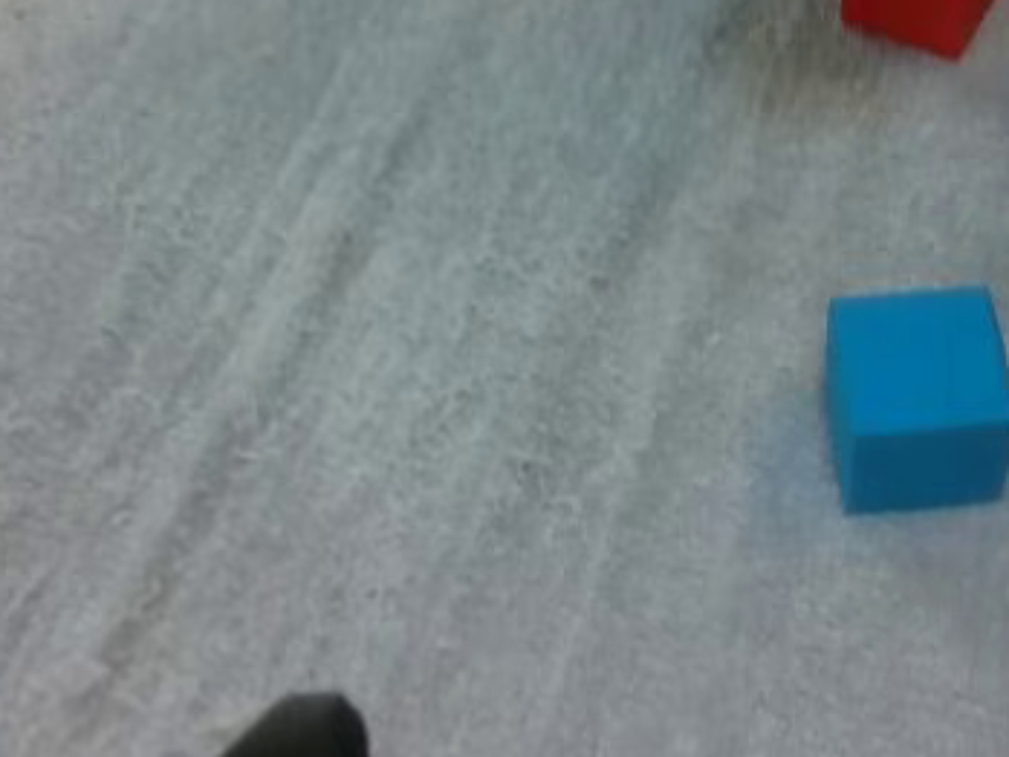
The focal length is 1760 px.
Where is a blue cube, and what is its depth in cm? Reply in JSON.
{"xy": [923, 397], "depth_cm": 42.1}
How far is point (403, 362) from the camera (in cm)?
48.2
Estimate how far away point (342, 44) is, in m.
0.545
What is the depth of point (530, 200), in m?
0.512
